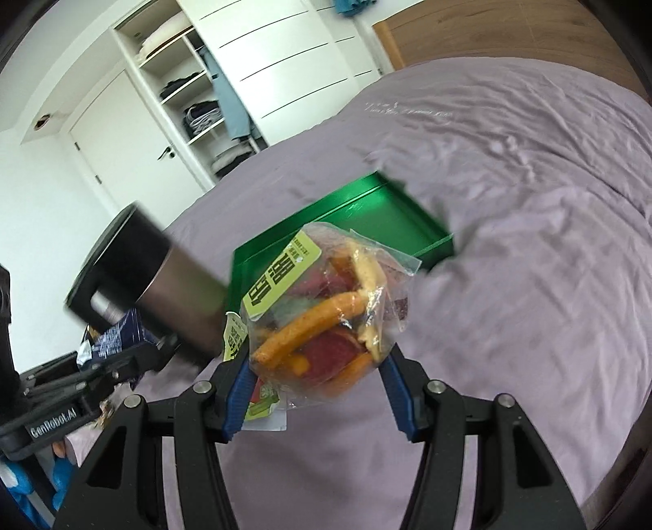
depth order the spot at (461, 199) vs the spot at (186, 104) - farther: the spot at (186, 104)
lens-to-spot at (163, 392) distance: 290 mm
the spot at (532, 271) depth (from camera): 175 mm
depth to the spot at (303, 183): 550 mm
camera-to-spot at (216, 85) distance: 1141 mm
